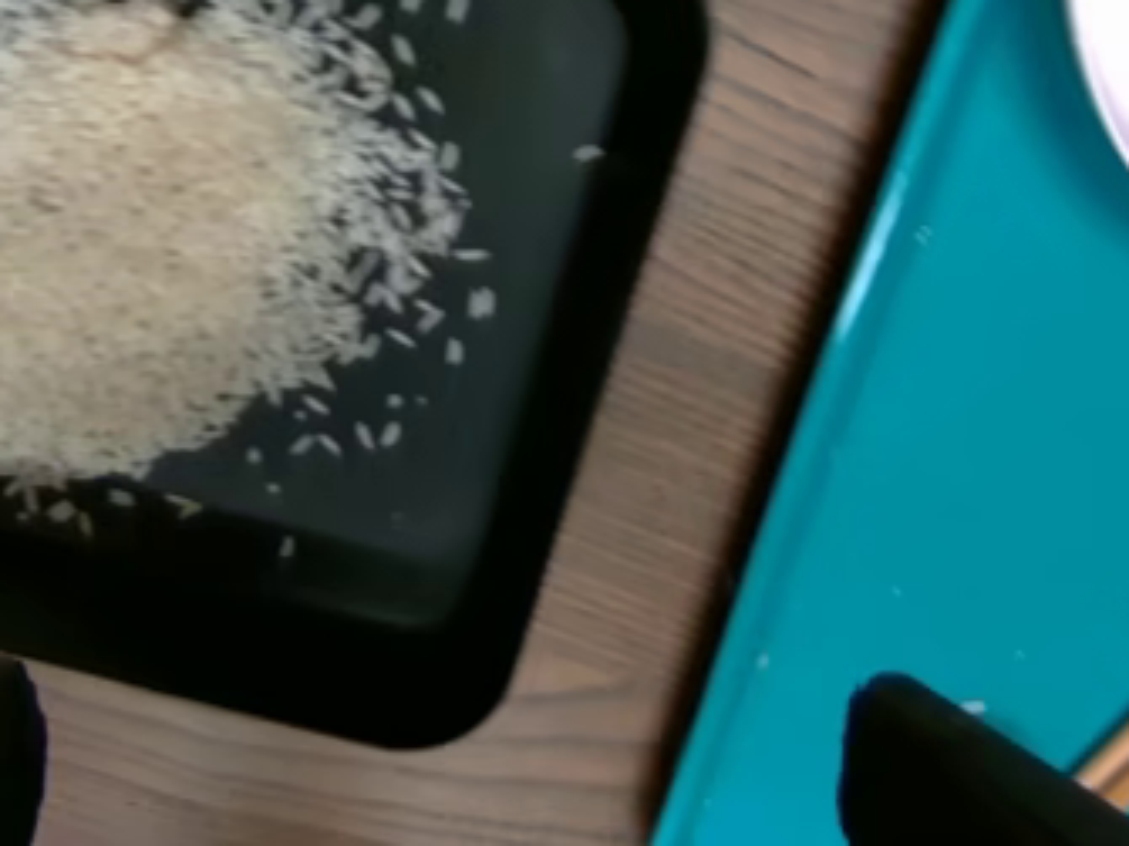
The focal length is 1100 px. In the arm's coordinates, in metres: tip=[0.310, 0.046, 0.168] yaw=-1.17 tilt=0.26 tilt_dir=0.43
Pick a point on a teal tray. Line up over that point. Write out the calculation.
Teal tray: pixel (1093, 429)
Where the gripper would land: (452, 328)
Error right in the picture ≈ 0.157 m
Error up in the picture ≈ -0.024 m
Picture right, in the arm's axes = (cos(yaw), sin(yaw)) = (cos(-1.17), sin(-1.17)) = (0.390, -0.921)
Picture up, in the arm's axes = (-sin(yaw), cos(yaw)) = (0.921, 0.390)
Move = error right * picture right + error up * picture up = 0.157 * (0.390, -0.921) + (-0.024) * (0.921, 0.390) = (0.039, -0.154) m
Goal = tip + move = (0.310, 0.046) + (0.039, -0.154) = (0.349, -0.108) m
Distance to move = sqrt(0.039^2 + (-0.154)^2) = 0.159 m
Lined up to begin with (within 0.02 m)? 0.159 >= 0.02, so no
